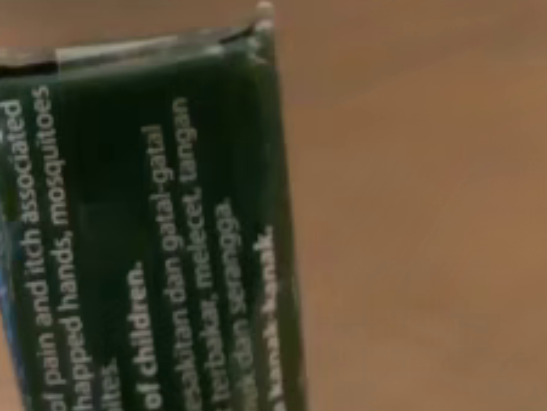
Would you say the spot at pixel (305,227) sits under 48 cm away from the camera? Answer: Yes.
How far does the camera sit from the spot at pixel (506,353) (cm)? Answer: 24.1 cm.
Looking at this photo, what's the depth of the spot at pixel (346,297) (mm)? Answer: 234 mm.
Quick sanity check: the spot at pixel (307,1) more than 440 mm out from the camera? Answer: No.
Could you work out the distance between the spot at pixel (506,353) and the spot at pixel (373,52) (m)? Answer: 0.097 m.
